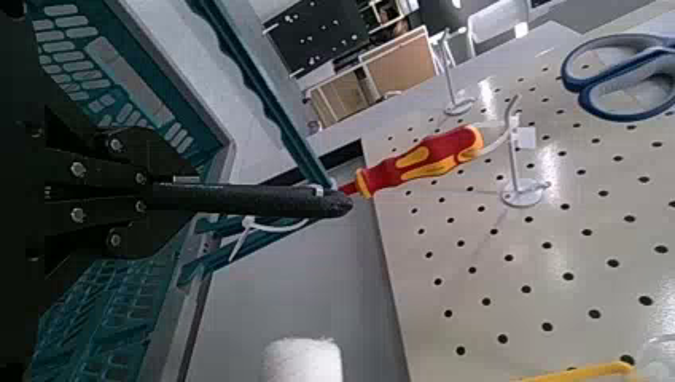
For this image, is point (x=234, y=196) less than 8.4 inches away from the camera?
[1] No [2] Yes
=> [2] Yes
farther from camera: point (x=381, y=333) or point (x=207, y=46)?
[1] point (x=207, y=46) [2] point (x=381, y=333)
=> [1] point (x=207, y=46)
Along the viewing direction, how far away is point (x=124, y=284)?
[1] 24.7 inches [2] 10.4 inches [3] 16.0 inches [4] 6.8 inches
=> [2] 10.4 inches
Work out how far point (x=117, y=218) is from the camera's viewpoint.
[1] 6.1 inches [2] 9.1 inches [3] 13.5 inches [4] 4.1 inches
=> [4] 4.1 inches
